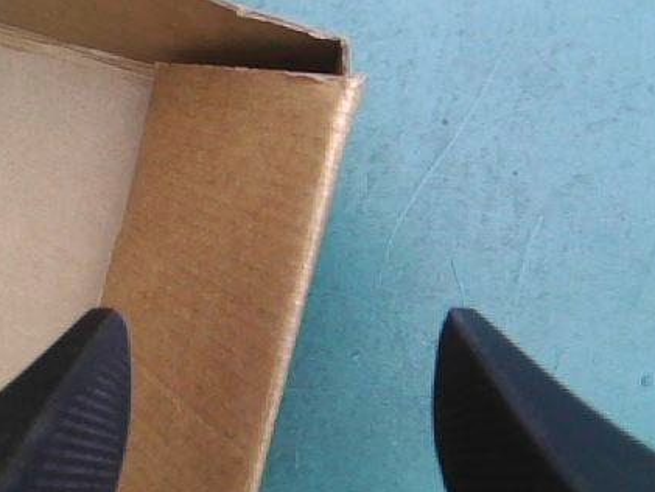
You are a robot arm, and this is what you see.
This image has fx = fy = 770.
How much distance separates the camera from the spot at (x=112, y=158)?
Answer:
Roughly 283 mm.
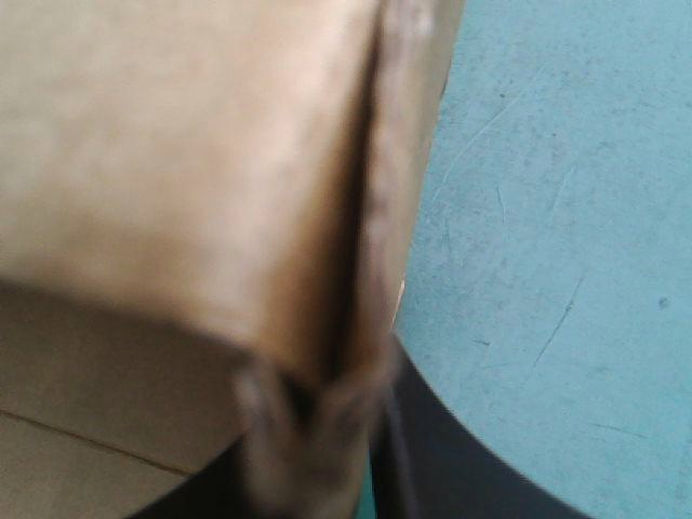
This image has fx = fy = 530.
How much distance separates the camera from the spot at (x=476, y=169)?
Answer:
Roughly 248 mm.
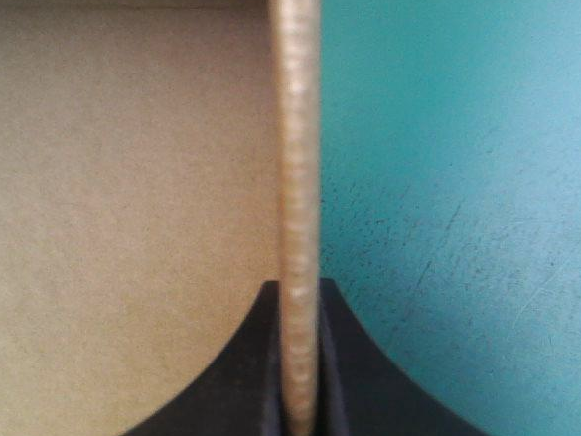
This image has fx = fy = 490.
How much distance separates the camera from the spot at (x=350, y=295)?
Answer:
Roughly 430 mm.
